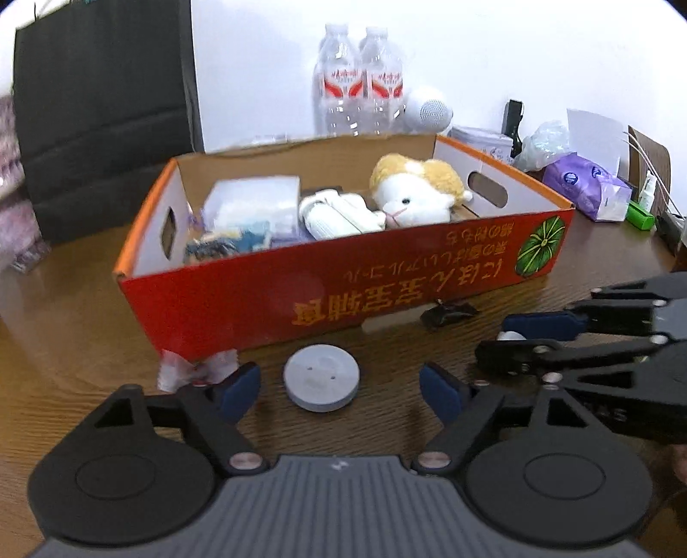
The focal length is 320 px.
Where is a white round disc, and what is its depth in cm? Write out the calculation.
Pixel: (321, 382)
Opposite edges: (283, 378), (360, 378)
Size in pixels = 360 - 283 = 77 px
Physical size ≈ 4.1 cm
Distance from the camera = focal length * physical size / size in pixels = 320 * 4.1 / 77 = 17.0 cm
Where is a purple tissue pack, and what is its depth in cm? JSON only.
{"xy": [593, 185], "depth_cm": 35.0}
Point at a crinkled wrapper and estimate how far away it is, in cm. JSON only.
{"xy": [193, 369], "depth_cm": 16.9}
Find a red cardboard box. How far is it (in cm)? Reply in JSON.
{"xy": [344, 296], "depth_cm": 18.2}
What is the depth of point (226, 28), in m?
0.316
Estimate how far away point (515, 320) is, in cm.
18.0
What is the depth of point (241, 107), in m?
0.402
